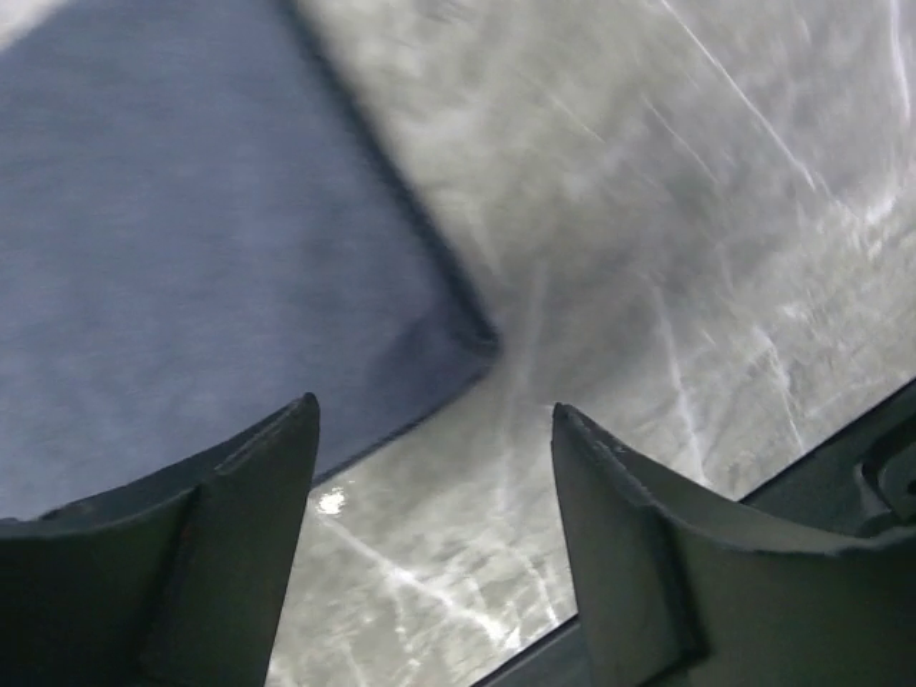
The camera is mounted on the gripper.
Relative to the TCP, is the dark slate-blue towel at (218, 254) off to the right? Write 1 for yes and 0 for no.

0

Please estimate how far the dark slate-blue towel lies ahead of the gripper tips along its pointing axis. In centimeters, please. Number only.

6.4

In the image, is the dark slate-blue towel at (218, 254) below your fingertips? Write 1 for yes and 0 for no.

0

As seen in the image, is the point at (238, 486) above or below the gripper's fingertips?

below

